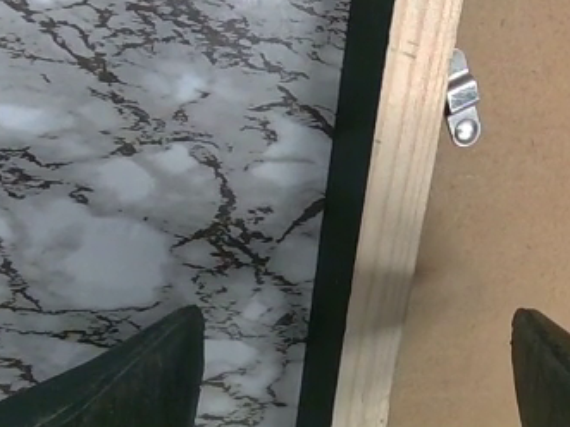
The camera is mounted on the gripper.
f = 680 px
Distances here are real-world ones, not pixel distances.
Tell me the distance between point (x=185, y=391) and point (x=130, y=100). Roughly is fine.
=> roughly 6 cm
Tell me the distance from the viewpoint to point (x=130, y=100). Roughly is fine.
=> Its depth is about 14 cm.
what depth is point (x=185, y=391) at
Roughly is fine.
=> Roughly 14 cm from the viewpoint.
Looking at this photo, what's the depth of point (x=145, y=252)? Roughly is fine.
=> The camera is 15 cm from point (x=145, y=252).
